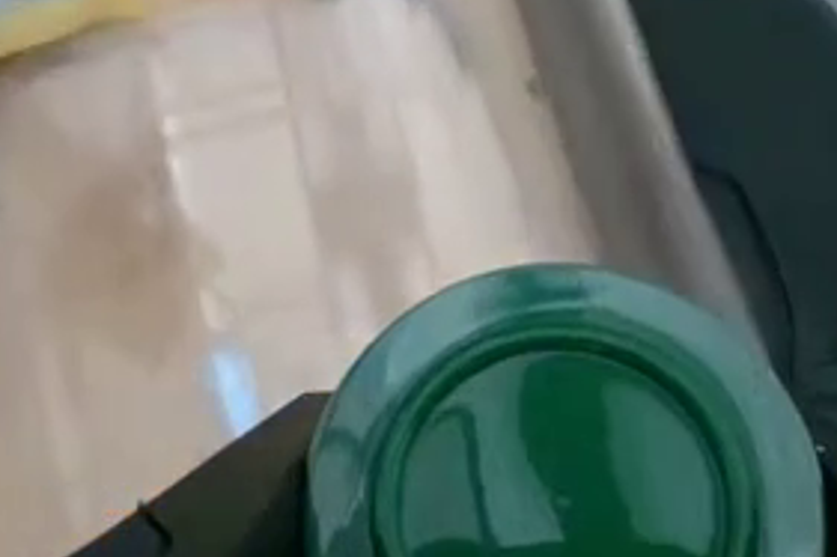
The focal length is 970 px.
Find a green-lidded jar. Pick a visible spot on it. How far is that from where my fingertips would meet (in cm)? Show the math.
Where the fingertips would meet: at (533, 430), depth: about 10.9 cm
Green-lidded jar: at (570, 516), depth: about 7.9 cm
Ahead = object depth - fingertip depth = 7.9 - 10.9 = -3.0 cm
Right of the fingertips: about 0.0 cm
Down from the fingertips: about 0.2 cm
Total distance = sqrt(ahead^2 + right^2 + down^2) = sqrt((-3.0)^2 + 0.0^2 + 0.2^2) = 3.0 cm
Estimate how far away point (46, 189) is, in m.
0.271
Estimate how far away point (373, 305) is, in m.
0.265
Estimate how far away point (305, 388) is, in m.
0.257
